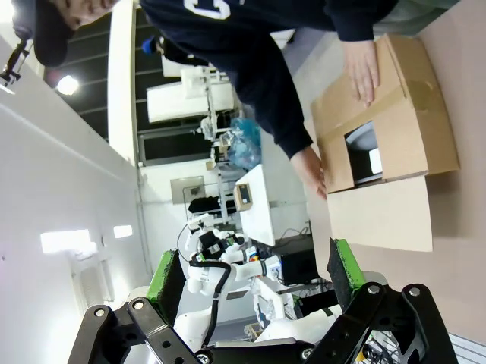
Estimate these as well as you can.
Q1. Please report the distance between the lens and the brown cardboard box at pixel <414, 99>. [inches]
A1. Around 14.5 in

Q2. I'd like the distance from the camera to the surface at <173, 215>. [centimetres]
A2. Around 446.0 cm

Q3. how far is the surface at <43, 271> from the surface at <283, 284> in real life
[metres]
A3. Around 1.960 m

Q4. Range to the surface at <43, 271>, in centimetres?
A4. Around 174.8 cm

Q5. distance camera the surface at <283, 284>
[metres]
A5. Around 2.037 m

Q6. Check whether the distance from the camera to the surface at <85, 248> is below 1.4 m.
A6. No

